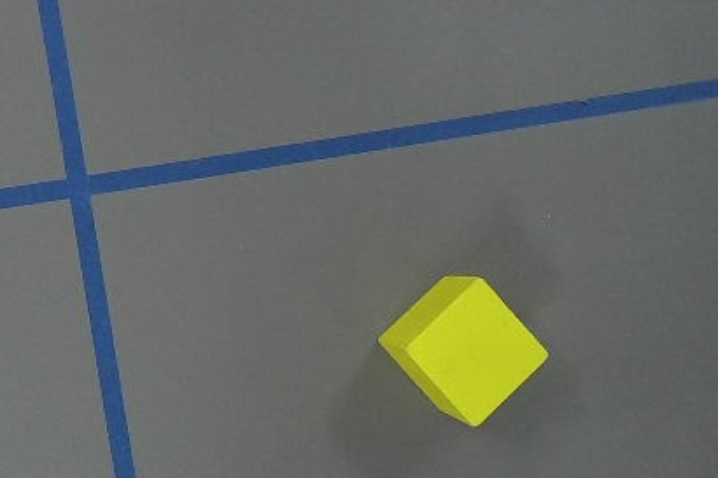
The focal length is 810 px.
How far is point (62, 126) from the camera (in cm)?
40.6
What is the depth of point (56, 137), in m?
0.406
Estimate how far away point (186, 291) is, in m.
0.410
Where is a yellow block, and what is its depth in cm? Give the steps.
Location: (459, 344)
Edge pixels: (420, 300), (508, 395)
Size in the image = √((508 - 420)² + (395 - 300)²) = 129 px
Physical size ≈ 6.3 cm
Depth = focal length · physical size / size in the image = 810 · 6.3 / 129 = 39.6 cm
